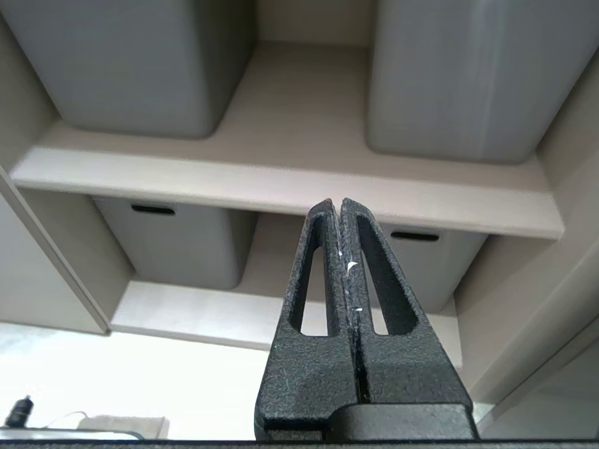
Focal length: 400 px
Q: Check whether the distance from the camera to point 139,146 is below 27 centimetres. Format: JSON
A: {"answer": false}
Q: Depth to point 515,275, please. Report lengths in cm. Format: JSON
A: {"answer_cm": 60.3}
Q: Is point 274,236 less than 200 centimetres away from where the picture was taken? Format: JSON
A: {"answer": true}
